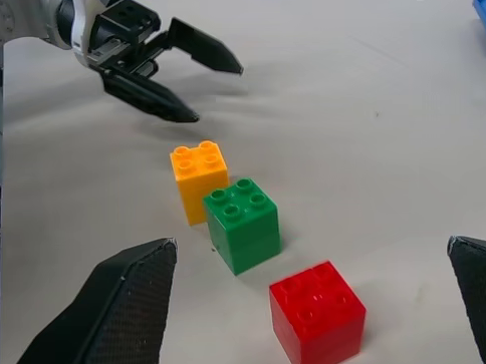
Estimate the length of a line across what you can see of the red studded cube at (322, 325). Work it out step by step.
Real size ≈ 4.5 cm
Edge pixels: (296, 274), (341, 361)
Apparent size = √((341 − 296)² + (361 − 274)²) = 98 px
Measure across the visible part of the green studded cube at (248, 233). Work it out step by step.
Real size ≈ 4.7 cm
Edge pixels: (226, 189), (262, 261)
Apparent size = √((262 − 226)² + (261 − 189)²) = 80 px
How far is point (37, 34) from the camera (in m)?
0.334
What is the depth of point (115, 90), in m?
0.301
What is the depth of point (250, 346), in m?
0.194
